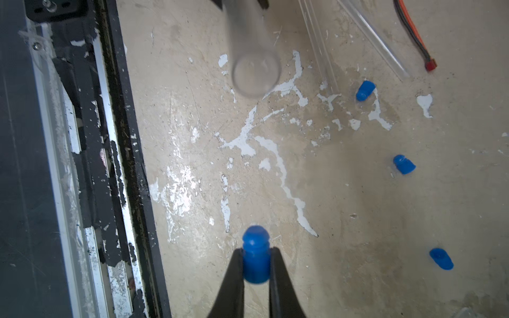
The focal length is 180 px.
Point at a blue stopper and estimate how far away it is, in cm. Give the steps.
Pixel: (257, 245)
Opposite edges: (243, 254), (270, 254)
Span in pixels = 270 - 243 = 27 px
Real span ~ 1.3 cm
Depth = focal length * real span / span in pixels = 180 * 1.3 / 27 = 8.7 cm
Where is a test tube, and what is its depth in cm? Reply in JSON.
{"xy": [246, 64], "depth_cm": 23.8}
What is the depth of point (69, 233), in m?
0.222
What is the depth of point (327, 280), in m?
0.225
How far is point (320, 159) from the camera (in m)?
0.232
